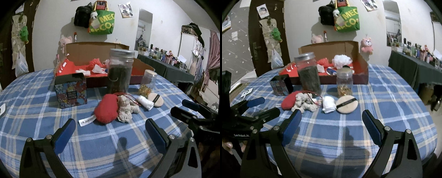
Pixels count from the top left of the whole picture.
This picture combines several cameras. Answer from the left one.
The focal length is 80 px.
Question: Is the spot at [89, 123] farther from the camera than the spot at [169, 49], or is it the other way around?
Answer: The spot at [169, 49].

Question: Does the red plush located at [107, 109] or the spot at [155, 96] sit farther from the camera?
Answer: The spot at [155, 96].

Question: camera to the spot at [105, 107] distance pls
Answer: 6.2 in.

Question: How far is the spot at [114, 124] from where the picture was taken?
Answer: 6.1 in.

